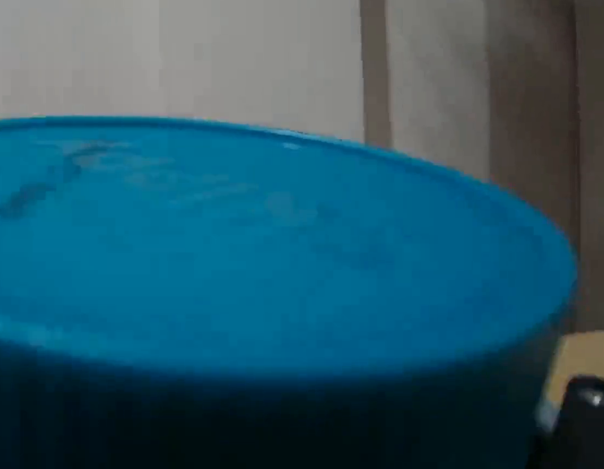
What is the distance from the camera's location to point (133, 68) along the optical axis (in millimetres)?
1404

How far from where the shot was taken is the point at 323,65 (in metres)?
1.352

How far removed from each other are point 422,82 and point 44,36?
3.669 ft

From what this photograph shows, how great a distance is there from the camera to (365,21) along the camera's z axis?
5.097 ft

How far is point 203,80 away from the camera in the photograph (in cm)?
128.2

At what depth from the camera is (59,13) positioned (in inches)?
52.10

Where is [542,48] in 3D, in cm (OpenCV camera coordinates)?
(76.6, -56.4, 171.0)

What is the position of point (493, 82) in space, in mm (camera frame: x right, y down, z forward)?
(594, -450, 1684)

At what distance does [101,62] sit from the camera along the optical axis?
4.522 feet

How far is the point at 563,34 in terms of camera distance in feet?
5.655

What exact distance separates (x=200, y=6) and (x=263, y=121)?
33.2 cm

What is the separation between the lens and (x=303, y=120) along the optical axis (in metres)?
1.362

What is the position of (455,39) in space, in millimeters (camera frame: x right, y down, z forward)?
(475, -573, 1632)

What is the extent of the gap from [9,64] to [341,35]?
923mm

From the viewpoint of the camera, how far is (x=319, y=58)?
4.418 ft
